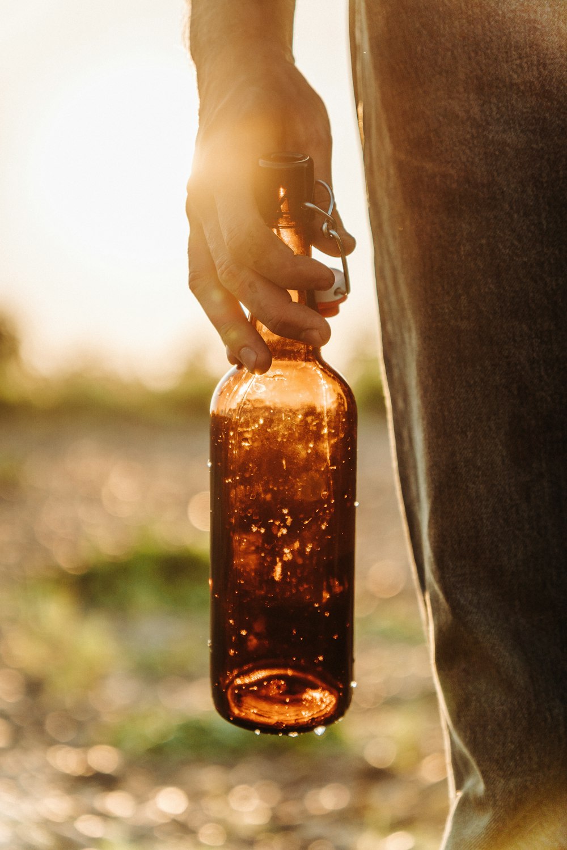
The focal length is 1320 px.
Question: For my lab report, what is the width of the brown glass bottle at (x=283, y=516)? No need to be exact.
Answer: 6 centimetres

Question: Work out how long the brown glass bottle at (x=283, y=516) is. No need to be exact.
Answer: 27 centimetres

